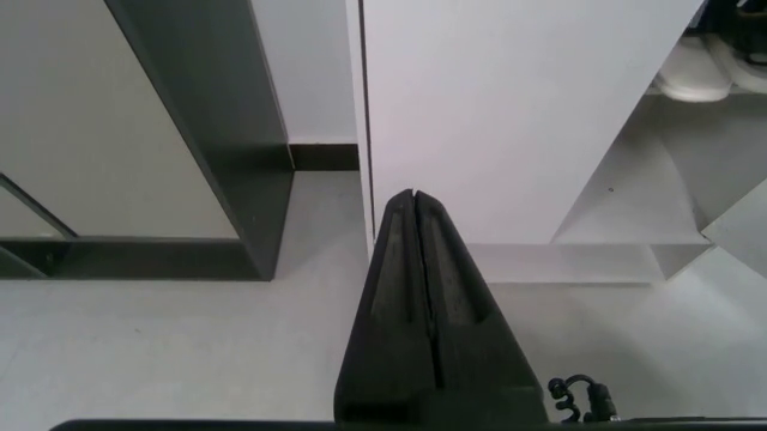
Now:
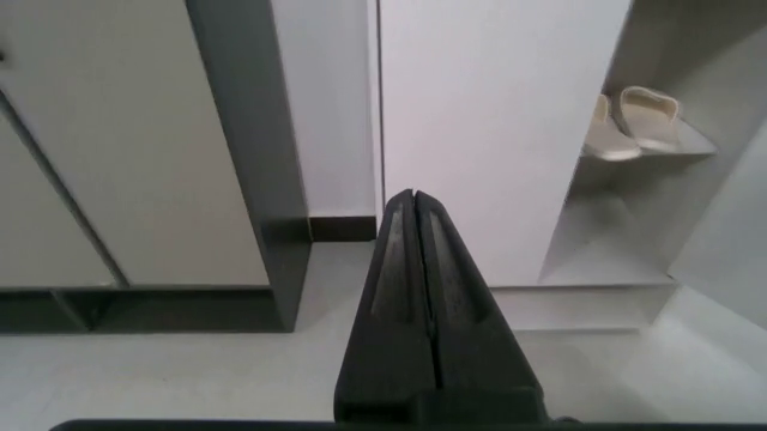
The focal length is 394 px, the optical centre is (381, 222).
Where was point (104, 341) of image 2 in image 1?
[69, 287]
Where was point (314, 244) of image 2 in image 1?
[297, 173]
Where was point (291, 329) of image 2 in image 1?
[271, 277]
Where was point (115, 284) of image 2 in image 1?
[60, 235]
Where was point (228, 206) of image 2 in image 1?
[172, 157]
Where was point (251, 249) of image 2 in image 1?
[211, 203]
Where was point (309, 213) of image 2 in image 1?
[289, 140]
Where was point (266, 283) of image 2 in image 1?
[234, 236]
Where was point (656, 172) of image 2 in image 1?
[714, 108]
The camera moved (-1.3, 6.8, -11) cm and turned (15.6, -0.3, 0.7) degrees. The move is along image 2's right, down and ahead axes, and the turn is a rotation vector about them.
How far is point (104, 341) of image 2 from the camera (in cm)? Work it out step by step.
Same point in image 1: (69, 287)
Lens distortion: small
With the camera's turn undone = (69, 287) rotated by (-15.6, 0.3, -0.7) degrees = (46, 409)
Parallax in y = 409 - 341 = 68 px
Pixels from centre = 409 - 222 = 187 px
Depth = (focal length · move down - pixels from centre · move ahead) / parallax = (394 · 6.8 - 187 · (-11)) / 68 = (2679.2 - (-2057)) / 68 = 4736.2 / 68 = 69.6 cm
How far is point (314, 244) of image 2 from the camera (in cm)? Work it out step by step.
Same point in image 1: (297, 173)
Lens distortion: small
With the camera's turn undone = (297, 173) rotated by (-15.6, 0.3, -0.7) degrees = (299, 282)
Parallax in y = 282 - 244 = 38 px
Pixels from centre = 282 - 222 = 60 px
Depth = (focal length · move down - pixels from centre · move ahead) / parallax = (394 · 6.8 - 60 · (-11)) / 38 = (2679.2 - (-660)) / 38 = 3339.2 / 38 = 87.9 cm
